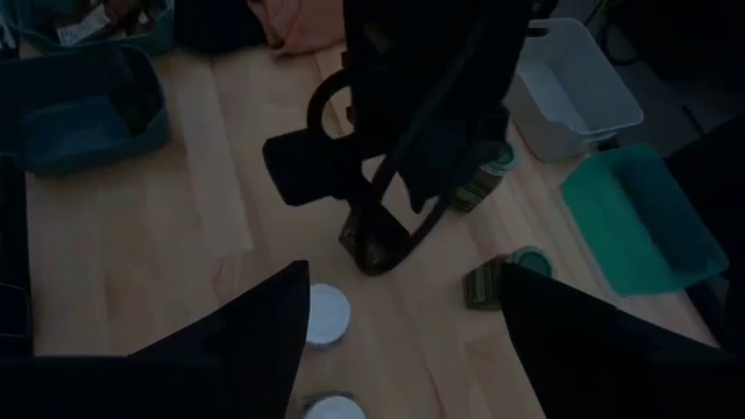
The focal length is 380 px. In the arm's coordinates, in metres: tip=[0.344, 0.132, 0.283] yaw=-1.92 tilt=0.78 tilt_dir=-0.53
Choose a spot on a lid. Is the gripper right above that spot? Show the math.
Lid: at (330, 303)
Spot straight below the gripper: (344, 337)
Error right in the picture ≈ -0.012 m
Error up in the picture ≈ 0.024 m
Picture right, in the arm's axes = (cos(yaw), sin(yaw)) = (cos(-1.92), sin(-1.92)) = (-0.342, -0.940)
Picture up, in the arm's axes = (-sin(yaw), cos(yaw)) = (0.940, -0.342)
Move = error right * picture right + error up * picture up = -0.012 * (-0.342, -0.940) + 0.024 * (0.940, -0.342) = (0.027, 0.003) m
Target = tip + move = (0.344, 0.132) + (0.027, 0.003) = (0.371, 0.135) m
Length of the move = sqrt(0.027^2 + 0.003^2) = 0.027 m
Lined up (within 0.02 m)? 0.027 >= 0.02, so no
